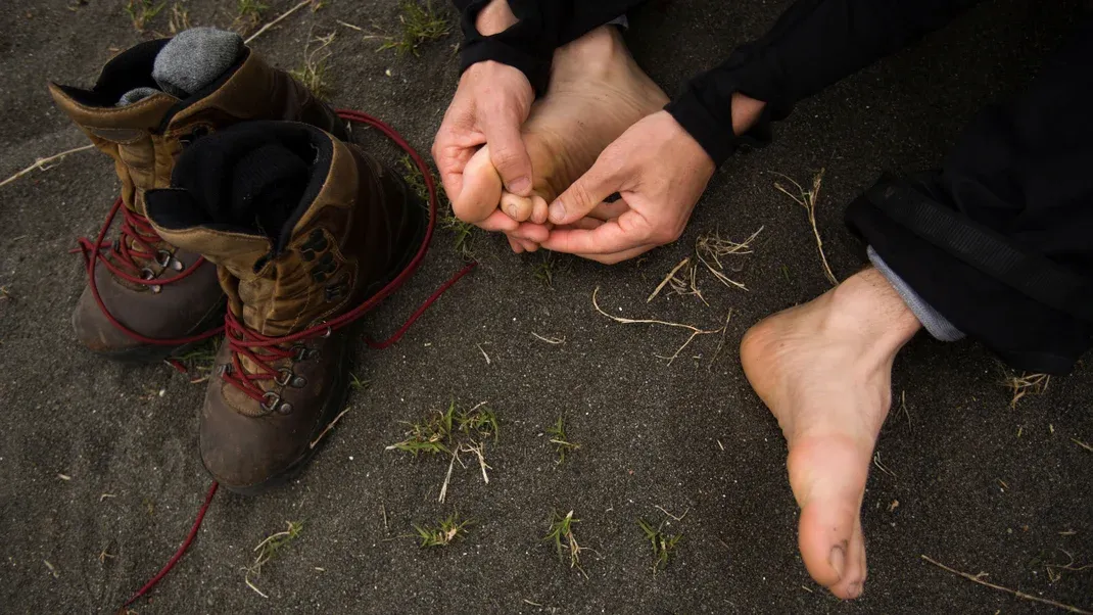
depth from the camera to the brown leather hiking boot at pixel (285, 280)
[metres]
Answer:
It's roughly 0.533m from the lens.
